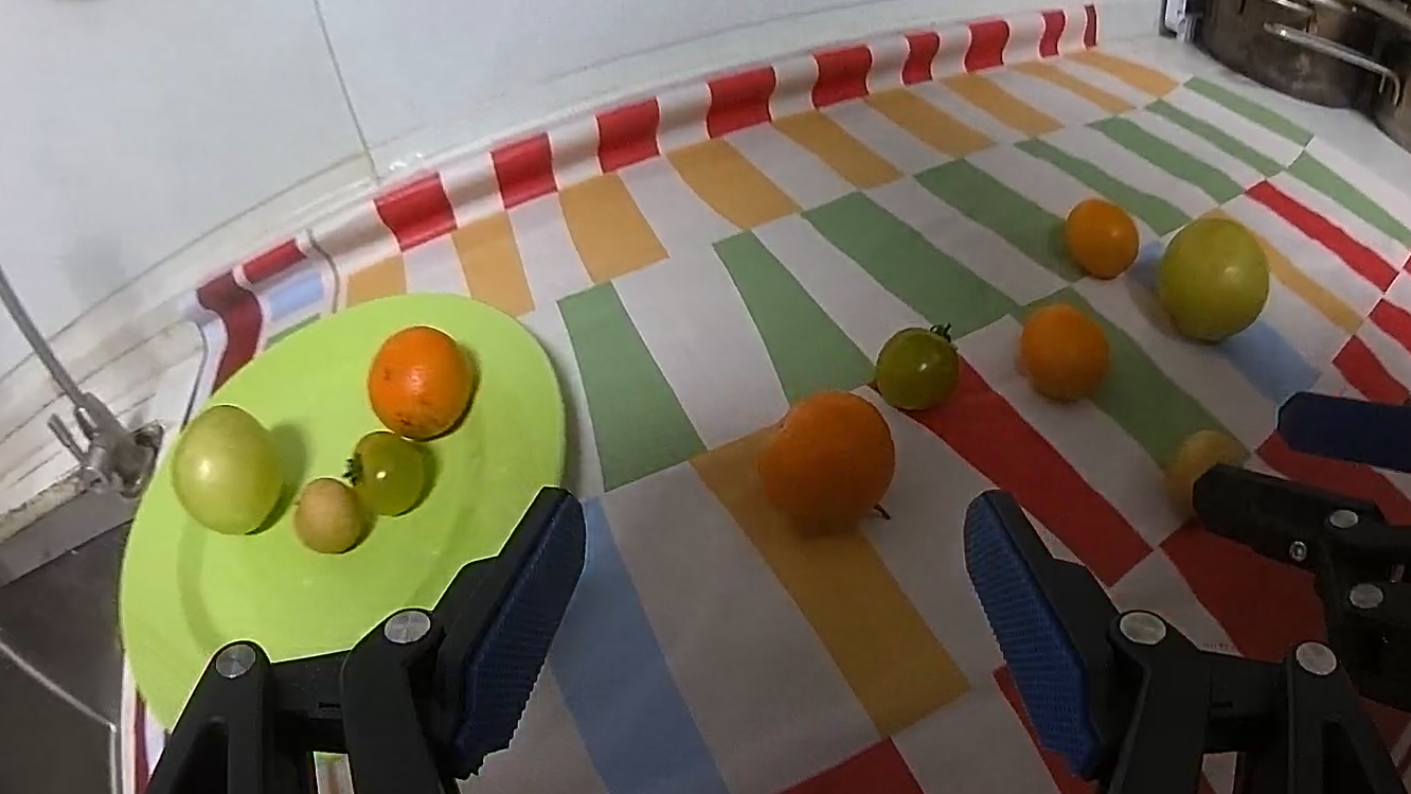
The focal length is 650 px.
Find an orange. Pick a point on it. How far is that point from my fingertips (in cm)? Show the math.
Where the fingertips would meet: at (772, 499), depth ≈ 13.1 cm
Orange: at (827, 460), depth ≈ 17.3 cm
Forward = object depth - fingertip depth = 17.3 - 13.1 = 4.2 cm
Right of the fingertips ≈ 1.5 cm
Down from the fingertips ≈ 0.1 cm
Total distance = √(forward² + right² + down²) = √(4.2² + 1.5² + 0.1²) = 4.5 cm
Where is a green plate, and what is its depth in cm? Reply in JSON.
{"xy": [253, 606], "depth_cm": 16.5}
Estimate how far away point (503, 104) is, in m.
0.348
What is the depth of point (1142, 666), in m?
0.064
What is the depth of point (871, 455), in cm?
17.6
